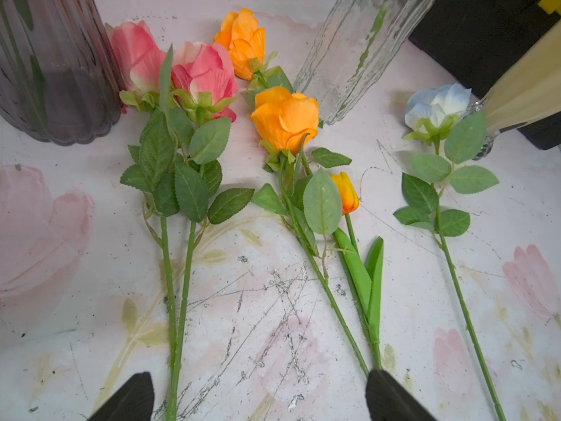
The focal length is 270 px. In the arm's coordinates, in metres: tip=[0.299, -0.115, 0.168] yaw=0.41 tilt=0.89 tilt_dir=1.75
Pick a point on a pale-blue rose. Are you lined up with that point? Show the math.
Pale-blue rose: pixel (435, 106)
Spot straight below the gripper: (210, 367)
Gap right in the image ≈ 0.264 m
Gap up in the image ≈ 0.286 m
Image right, in the arm's axes = (cos(yaw), sin(yaw)) = (cos(0.41), sin(0.41)) = (0.917, 0.399)
Image up, in the arm's axes = (-sin(yaw), cos(yaw)) = (-0.399, 0.917)
Move = gap right × image right + gap up × image up = 0.264 × (0.917, 0.399) + 0.286 × (-0.399, 0.917) = (0.128, 0.368) m
New position = tip + move = (0.299, -0.115) + (0.128, 0.368) = (0.427, 0.253) m
Distance to move = √(0.128² + 0.368²) = 0.390 m
Lined up (within 0.02 m)? 0.390 ≥ 0.02, so no
